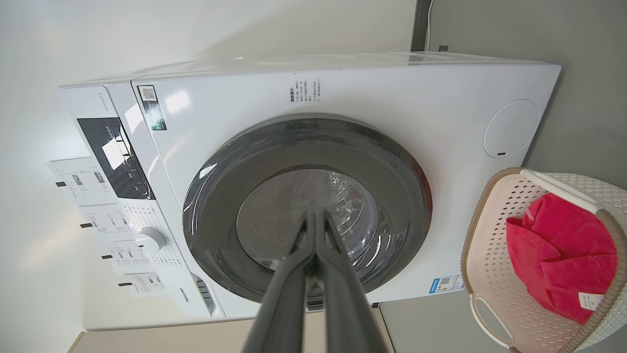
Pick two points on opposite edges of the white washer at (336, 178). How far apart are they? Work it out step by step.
Physical span ≈ 80.2 cm
Endpoints: (119, 197), (521, 163)
Apparent span = √((521 - 119)² + (197 - 163)²) = 403 px
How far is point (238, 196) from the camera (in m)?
0.432
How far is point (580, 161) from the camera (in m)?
0.392
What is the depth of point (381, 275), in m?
0.570
